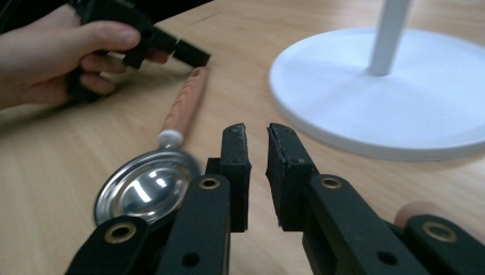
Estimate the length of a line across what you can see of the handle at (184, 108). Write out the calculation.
Physical span ≈ 1.9 cm
Edge pixels: (174, 103), (193, 112)
Span in the image = √((193 - 174)² + (112 - 103)²) = 21 px
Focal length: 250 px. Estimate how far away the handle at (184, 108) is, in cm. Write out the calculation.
Depth = focal length · physical span / span in the image = 250 · 1.9 / 21 = 22.6 cm
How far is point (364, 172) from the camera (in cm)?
16.8
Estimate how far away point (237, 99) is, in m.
0.249
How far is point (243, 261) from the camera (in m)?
0.136
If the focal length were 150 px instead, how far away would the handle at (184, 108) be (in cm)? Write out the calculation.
Depth = focal length · physical span / span in the image = 150 · 1.9 / 21 = 13.6 cm
